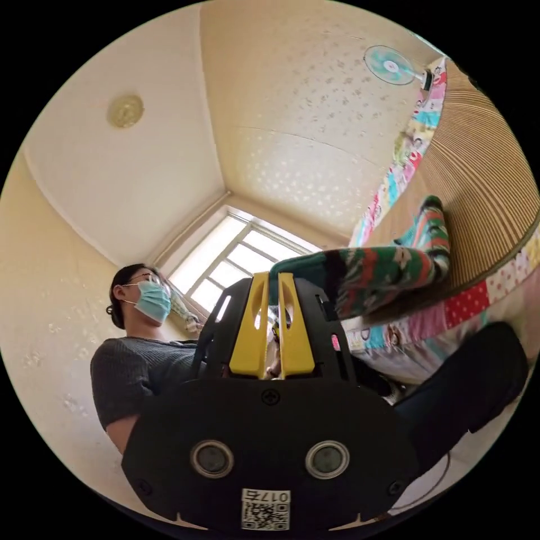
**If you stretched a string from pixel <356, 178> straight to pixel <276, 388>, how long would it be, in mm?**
2201 mm

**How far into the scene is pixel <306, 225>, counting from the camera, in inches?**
106.1 in

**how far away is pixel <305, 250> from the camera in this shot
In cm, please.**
266.5 cm

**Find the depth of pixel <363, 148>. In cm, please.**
117.0 cm

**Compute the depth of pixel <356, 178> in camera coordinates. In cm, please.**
152.4 cm

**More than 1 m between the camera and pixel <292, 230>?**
yes

